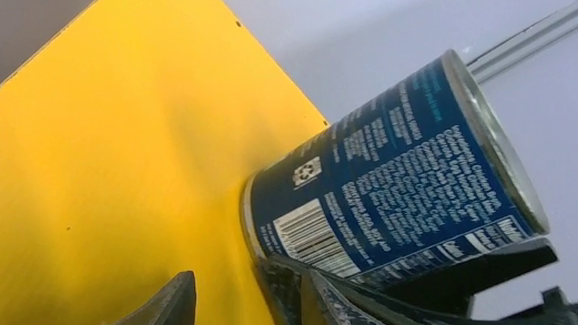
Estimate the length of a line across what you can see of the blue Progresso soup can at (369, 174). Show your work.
Actual size ≈ 7.1 cm
Endpoints: (340, 121), (423, 273)
Size in the image = √((423 - 340)² + (273 - 121)²) = 173 px
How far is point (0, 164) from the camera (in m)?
0.133
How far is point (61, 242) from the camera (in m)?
0.137
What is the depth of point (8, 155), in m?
0.136
